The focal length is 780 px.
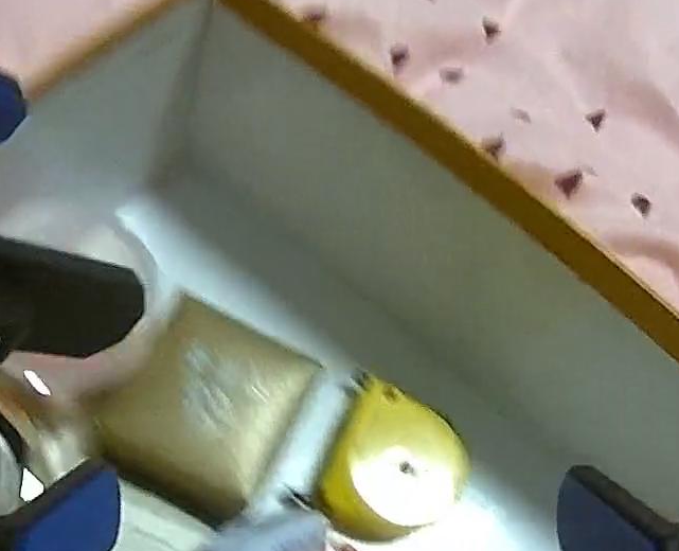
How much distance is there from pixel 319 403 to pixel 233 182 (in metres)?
0.10

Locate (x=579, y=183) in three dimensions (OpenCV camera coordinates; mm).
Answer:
(104, -40, 334)

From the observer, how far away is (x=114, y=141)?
27.0 cm

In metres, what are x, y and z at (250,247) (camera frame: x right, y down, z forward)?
(-0.036, -0.011, 0.320)

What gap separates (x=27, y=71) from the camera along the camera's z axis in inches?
11.89

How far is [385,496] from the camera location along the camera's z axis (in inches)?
10.16

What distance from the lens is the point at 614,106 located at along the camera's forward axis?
431 millimetres

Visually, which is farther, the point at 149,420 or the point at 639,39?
the point at 639,39

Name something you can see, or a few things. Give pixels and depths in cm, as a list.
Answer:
- yellow tape measure [397, 459]: 26.3 cm

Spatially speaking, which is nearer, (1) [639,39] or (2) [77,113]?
(2) [77,113]

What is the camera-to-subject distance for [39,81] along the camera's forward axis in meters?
0.21

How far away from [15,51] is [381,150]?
16.5 cm

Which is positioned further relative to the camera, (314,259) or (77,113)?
(314,259)

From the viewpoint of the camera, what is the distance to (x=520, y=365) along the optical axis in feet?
0.93

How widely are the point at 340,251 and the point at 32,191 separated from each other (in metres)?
0.12

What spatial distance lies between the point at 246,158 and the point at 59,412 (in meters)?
0.12

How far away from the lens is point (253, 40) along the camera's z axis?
25.6 cm

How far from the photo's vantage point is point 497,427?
309mm
